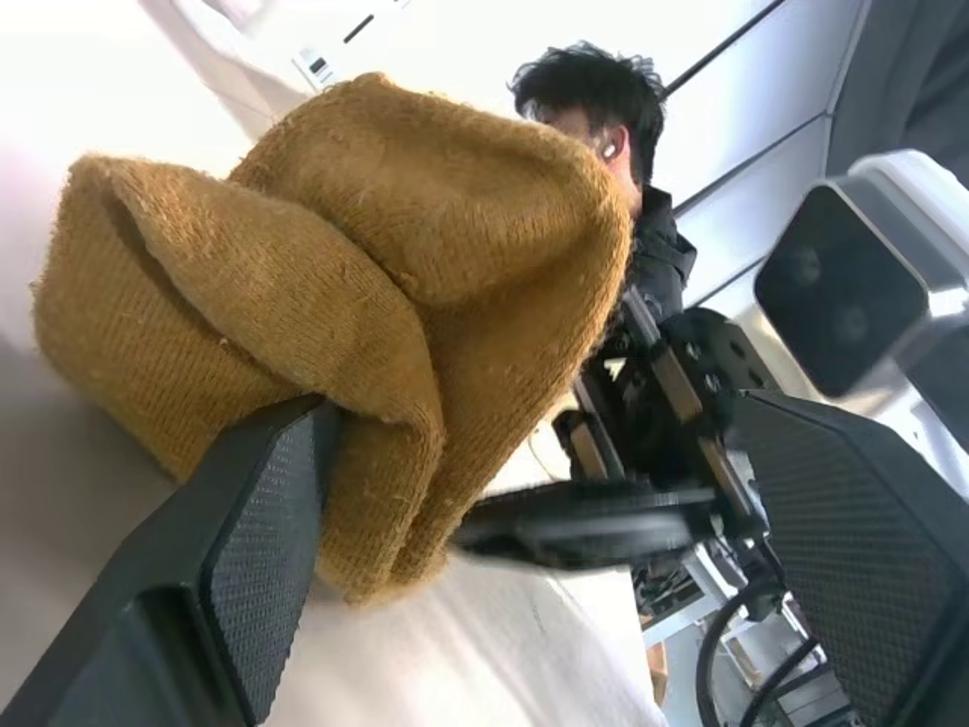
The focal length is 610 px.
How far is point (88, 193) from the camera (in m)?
0.081
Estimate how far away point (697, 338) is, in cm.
15.6
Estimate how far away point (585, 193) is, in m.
0.087
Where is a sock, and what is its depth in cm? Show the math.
Position in the image: (379, 256)
Opposite edges: (171, 164), (537, 422)
Size in pixels = √((537 − 171)² + (422 − 164)²) = 448 px
Actual size ≈ 6.5 cm
Distance from the camera = focal length × actual size ÷ size in pixels = 610 × 6.5 ÷ 448 = 8.9 cm
